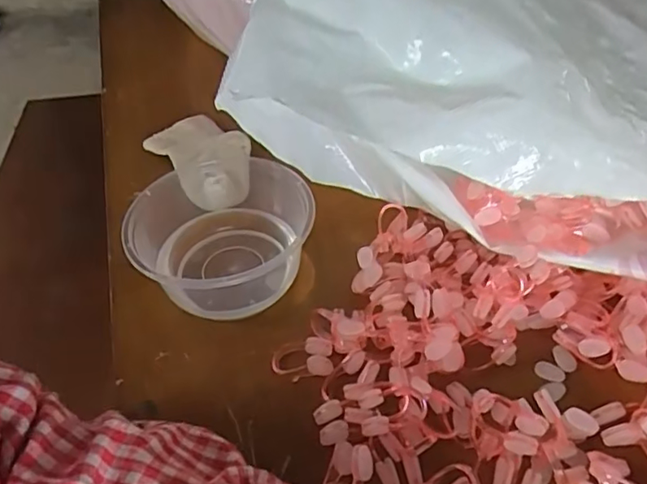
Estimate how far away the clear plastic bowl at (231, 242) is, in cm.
36.9
